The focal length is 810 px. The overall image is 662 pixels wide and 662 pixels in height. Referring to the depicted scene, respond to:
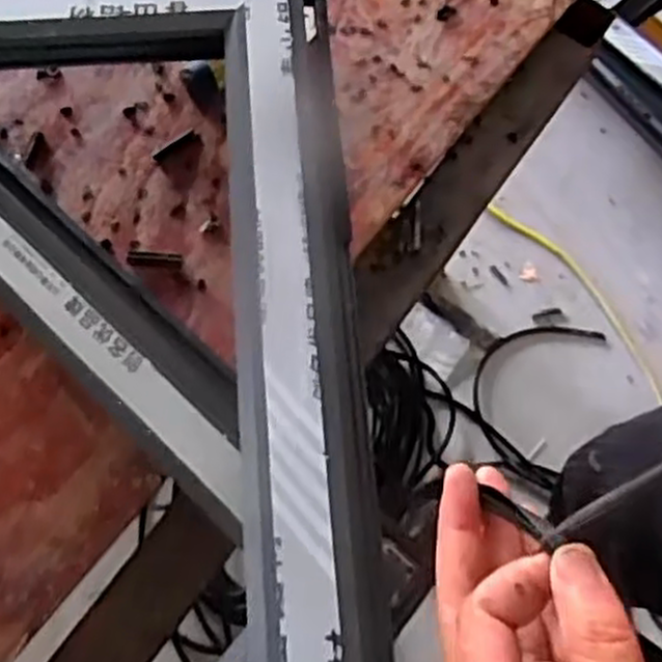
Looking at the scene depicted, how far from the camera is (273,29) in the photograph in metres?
0.45

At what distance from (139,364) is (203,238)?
13.3 cm

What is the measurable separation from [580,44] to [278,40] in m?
0.32

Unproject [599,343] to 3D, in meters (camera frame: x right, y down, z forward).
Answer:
(0.425, 0.007, 1.369)

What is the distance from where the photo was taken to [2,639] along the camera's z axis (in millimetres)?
528

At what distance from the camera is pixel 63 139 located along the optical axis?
1.932 feet

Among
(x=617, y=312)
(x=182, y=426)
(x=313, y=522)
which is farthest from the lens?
(x=617, y=312)

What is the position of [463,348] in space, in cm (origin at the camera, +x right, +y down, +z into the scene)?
(20.7, 1.5, 134.5)

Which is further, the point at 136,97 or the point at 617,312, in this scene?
the point at 617,312

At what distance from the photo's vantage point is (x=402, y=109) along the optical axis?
615mm

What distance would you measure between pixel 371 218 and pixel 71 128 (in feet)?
0.78

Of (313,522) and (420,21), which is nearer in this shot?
(313,522)

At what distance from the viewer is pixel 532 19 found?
638 millimetres

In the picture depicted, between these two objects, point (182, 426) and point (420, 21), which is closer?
point (182, 426)

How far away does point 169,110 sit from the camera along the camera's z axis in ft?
1.98

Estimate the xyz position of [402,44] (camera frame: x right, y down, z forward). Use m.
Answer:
(0.059, -0.234, 0.634)

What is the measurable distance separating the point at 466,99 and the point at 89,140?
0.964 feet

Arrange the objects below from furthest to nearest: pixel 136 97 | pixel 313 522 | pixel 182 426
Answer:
pixel 136 97 > pixel 182 426 > pixel 313 522

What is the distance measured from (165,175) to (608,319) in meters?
0.97

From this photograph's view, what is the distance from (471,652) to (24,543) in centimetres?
32.2

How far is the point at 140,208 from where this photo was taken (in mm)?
579

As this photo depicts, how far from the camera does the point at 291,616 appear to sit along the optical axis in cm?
39.0

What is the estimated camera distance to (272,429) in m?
0.41
